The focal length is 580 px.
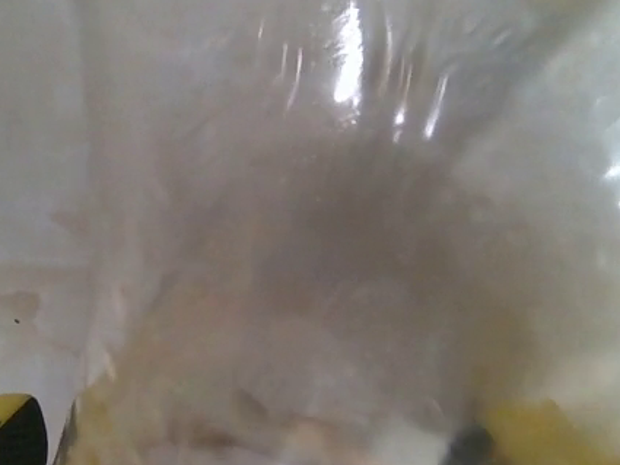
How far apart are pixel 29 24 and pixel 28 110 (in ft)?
0.04

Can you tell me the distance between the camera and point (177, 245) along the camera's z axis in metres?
0.09

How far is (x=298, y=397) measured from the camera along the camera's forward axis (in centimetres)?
10.1

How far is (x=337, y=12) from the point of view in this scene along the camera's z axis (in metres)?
0.07

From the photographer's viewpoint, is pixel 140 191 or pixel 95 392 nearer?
pixel 140 191

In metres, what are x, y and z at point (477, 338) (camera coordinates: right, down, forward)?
(0.026, 0.016, 0.092)

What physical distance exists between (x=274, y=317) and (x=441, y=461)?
0.133 feet

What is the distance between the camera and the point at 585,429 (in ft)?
0.33

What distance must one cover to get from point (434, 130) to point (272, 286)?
0.03 meters

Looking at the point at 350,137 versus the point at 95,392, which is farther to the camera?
the point at 95,392

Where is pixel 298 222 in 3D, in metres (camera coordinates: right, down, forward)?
(-0.002, -0.002, 0.085)

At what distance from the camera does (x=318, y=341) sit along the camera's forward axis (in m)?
0.10

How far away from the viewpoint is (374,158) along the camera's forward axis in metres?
0.08

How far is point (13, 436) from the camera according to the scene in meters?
0.08

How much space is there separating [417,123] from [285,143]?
0.02 m

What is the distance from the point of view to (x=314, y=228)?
0.281 ft
